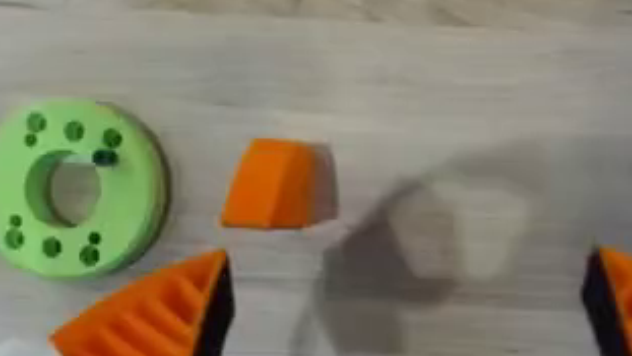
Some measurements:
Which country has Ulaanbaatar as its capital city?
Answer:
Mongolia
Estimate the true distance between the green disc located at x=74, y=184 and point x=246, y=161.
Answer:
12.3 cm
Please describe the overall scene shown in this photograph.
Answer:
A pale, wood-grained surface is viewed from above, with a green ring-shaped part on the left and a small orange block near the centre. Two orange gripper fingers with black inner edges extend into the lower part of the view, and shadows fall across the surface.
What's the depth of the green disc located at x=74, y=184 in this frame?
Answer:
39.5 cm
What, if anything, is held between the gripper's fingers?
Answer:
Nothing appears to be held.
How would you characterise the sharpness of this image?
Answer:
The image is somewhat soft and blurry, with little fine detail.
